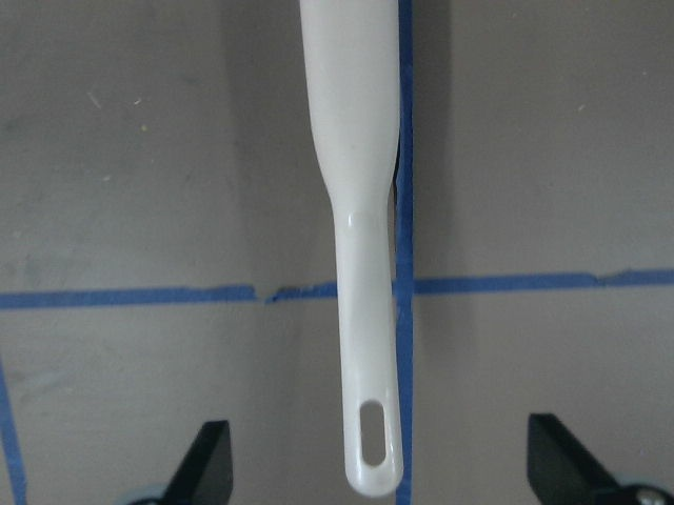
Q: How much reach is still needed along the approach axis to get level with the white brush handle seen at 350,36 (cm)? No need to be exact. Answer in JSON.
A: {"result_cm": 5}
